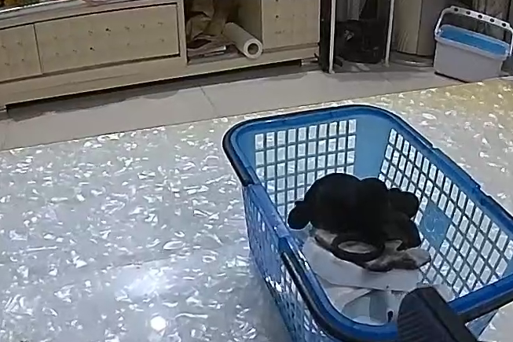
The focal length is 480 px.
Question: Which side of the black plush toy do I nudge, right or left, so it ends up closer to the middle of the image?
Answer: right

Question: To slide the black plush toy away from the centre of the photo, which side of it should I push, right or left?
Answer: left

